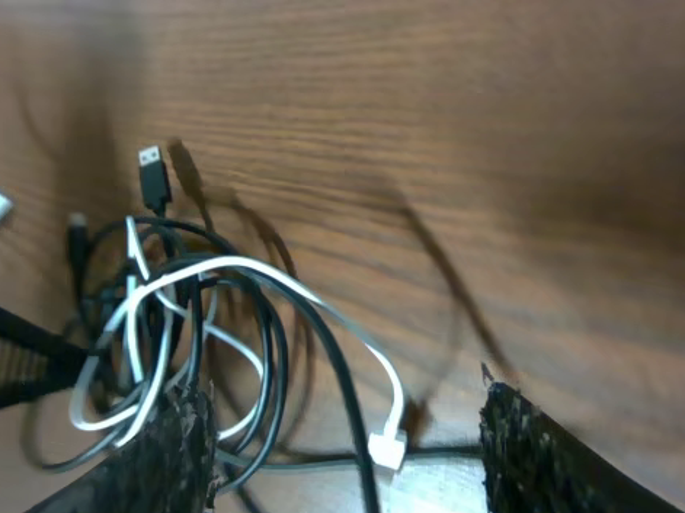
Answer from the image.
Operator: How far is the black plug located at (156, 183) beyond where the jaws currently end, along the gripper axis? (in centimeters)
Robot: Around 19.2 cm forward.
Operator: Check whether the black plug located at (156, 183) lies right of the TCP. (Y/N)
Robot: N
